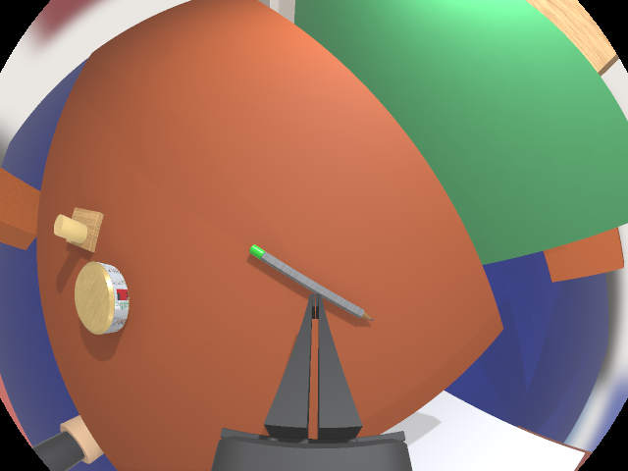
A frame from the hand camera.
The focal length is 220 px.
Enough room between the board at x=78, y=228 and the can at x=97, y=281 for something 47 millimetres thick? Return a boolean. false
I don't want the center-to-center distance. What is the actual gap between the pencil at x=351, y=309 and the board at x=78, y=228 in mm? about 232 millimetres
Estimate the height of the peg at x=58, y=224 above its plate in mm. about 49 millimetres
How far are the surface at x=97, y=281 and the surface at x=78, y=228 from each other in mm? about 94 millimetres
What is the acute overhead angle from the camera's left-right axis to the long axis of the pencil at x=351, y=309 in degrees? about 31 deg
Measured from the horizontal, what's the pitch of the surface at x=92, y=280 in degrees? about 0 deg
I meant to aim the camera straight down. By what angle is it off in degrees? about 15 deg
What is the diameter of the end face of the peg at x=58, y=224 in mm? about 27 millimetres
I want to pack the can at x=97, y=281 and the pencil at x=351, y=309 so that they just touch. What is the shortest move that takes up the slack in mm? about 162 millimetres
